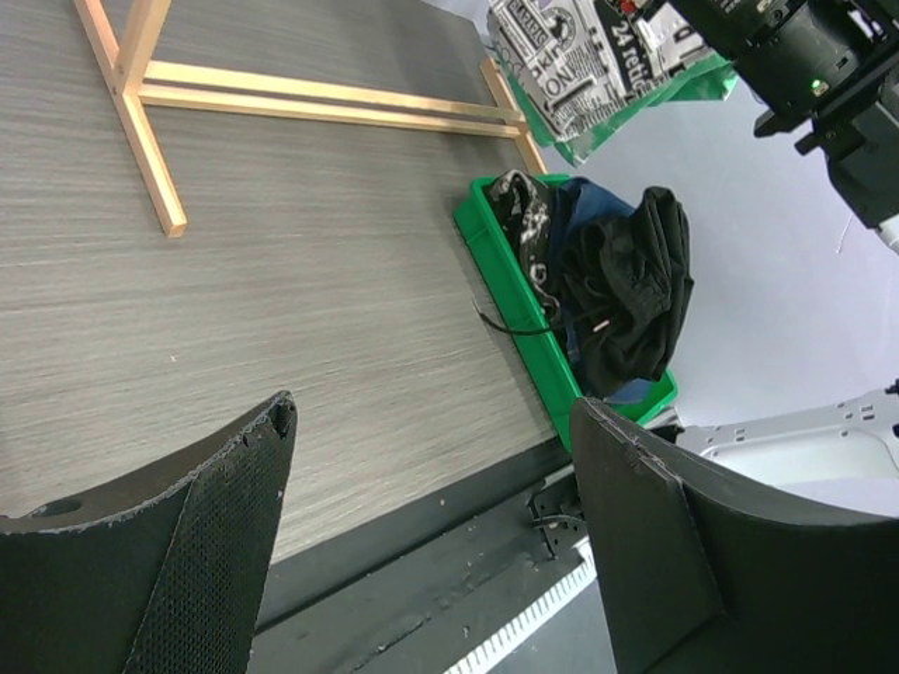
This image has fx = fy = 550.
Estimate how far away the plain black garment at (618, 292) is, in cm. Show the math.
Physical size: about 15.0 cm
Opposite edges: (563, 297), (692, 286)
Size in pixels = sqrt((692 - 563)^2 + (297 - 286)^2) = 129 px
Depth = focal length * physical size / size in pixels = 550 * 15.0 / 129 = 64.0 cm
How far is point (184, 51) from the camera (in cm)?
53.8
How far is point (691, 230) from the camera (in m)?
0.830
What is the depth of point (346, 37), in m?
0.710
